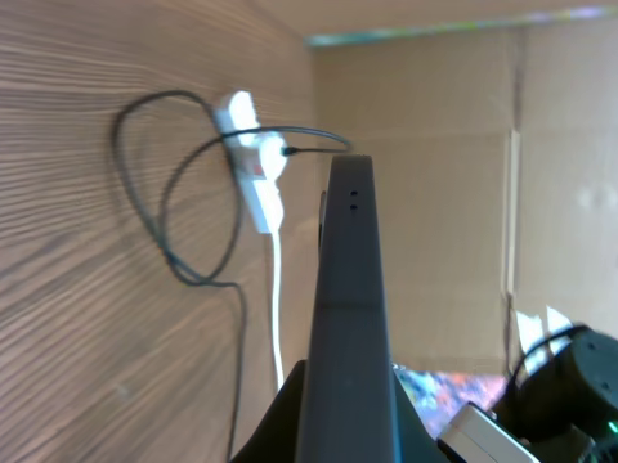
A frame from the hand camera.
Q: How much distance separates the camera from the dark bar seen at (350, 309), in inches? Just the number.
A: 3.2
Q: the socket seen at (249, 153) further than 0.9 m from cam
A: No.
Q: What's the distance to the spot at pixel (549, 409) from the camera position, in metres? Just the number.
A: 0.247
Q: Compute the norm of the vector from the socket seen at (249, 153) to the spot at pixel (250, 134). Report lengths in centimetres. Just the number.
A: 2.6
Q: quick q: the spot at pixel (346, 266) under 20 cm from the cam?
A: Yes.
